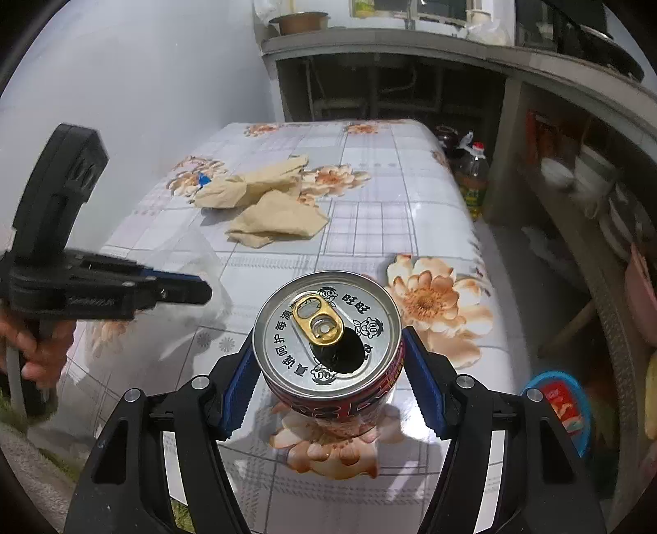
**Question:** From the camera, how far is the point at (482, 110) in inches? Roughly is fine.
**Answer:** It's roughly 41 inches from the lens.

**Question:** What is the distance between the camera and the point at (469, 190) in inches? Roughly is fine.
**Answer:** Close to 35 inches.

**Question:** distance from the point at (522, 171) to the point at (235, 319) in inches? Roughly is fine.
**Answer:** They're about 38 inches apart.

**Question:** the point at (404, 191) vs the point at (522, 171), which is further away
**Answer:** Probably the point at (522, 171).

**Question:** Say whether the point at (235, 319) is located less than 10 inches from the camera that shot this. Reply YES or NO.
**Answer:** YES

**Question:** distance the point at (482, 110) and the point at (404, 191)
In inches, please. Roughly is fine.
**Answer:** Just about 51 inches.

